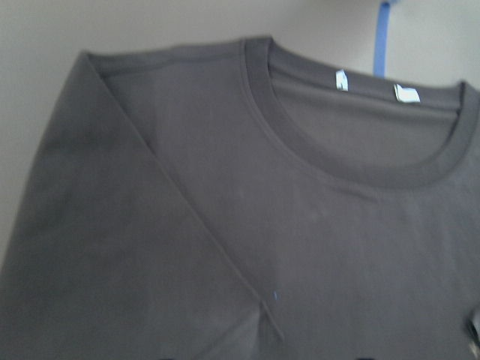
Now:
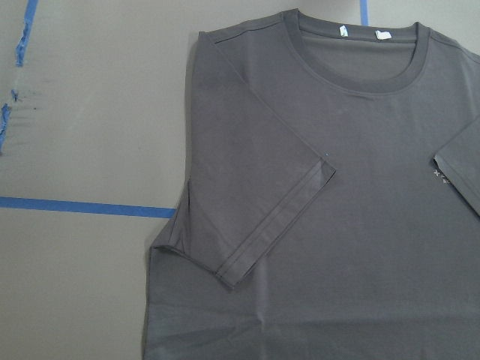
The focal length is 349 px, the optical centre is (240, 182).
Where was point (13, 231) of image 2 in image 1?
out of view
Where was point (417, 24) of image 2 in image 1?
[463, 85]
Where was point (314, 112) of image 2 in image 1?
[267, 212]
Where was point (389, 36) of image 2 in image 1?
[416, 97]
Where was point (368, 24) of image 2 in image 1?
[384, 73]
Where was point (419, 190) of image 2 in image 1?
out of view
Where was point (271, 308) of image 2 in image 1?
out of view
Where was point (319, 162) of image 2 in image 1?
[255, 312]
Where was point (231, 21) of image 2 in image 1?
[156, 41]
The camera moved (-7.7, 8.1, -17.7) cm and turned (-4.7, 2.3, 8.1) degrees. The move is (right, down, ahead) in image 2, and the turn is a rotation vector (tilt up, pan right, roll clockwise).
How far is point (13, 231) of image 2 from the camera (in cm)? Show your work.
Match in image 1: out of view, so can't triangulate
Depth ~ 32.1 cm
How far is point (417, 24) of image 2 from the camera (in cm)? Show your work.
Match in image 1: (463, 85)
Lens distortion: small
With the camera's turn undone = (463, 85) rotated by (4.7, -2.3, -8.1) degrees = (432, 26)
Disparity in x = 432 - 417 = 15 px
Pixels from centre = 432 - 240 = 192 px
Depth = (focal length * move right - pixels from centre * move ahead) / disparity = (349 * (-7.7) - 192 * (-17.7)) / 15 = (-2687.3 - (-3398.4)) / 15 = 711.1 / 15 = 47.4 cm
